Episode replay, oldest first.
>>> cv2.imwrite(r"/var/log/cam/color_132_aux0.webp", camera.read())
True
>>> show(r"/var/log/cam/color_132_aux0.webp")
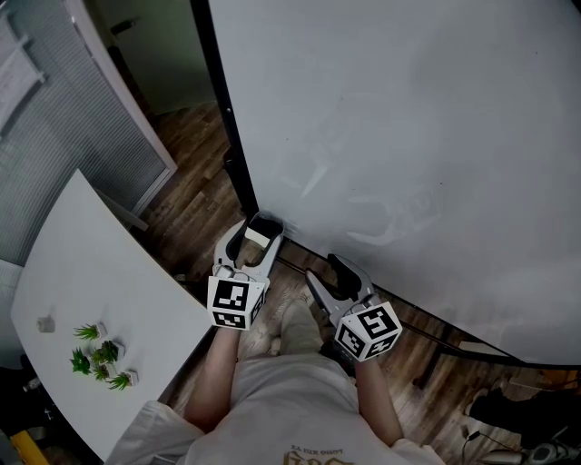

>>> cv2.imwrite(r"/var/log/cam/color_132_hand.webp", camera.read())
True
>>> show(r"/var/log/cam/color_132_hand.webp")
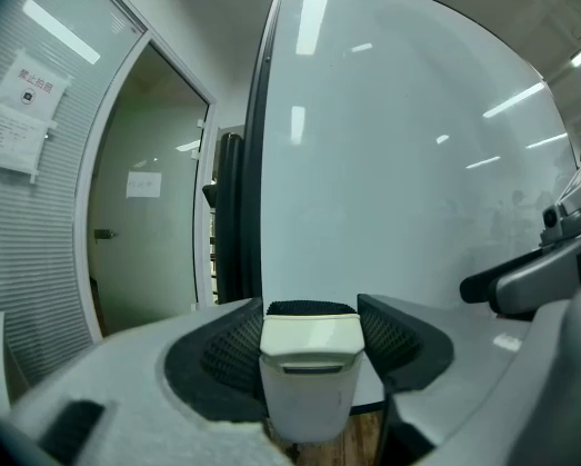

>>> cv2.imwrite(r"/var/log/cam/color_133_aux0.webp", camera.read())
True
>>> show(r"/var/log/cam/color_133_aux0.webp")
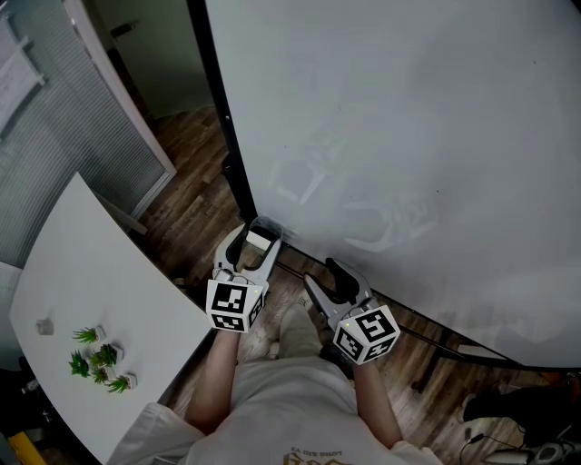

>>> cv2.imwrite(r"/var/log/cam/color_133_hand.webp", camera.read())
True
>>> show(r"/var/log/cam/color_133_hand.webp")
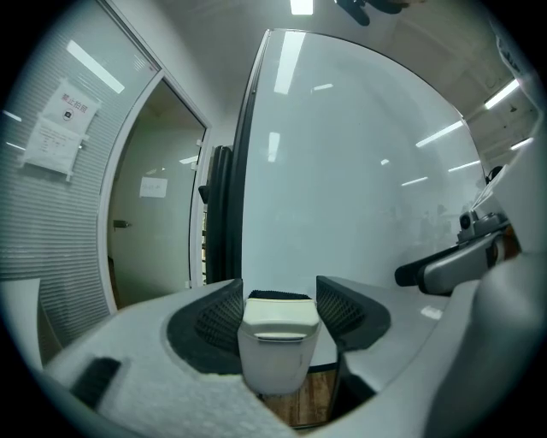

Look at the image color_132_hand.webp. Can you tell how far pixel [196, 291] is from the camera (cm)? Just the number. 142.5
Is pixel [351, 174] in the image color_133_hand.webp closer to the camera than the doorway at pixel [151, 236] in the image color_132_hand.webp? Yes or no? yes
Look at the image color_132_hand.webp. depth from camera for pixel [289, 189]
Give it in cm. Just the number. 15.0
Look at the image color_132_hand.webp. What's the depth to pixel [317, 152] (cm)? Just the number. 14.7
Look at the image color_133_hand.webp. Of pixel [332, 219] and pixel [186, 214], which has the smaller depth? pixel [332, 219]
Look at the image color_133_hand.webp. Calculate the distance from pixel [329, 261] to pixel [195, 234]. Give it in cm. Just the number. 150.1
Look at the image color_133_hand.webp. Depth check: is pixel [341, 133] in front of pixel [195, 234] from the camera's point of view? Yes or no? yes
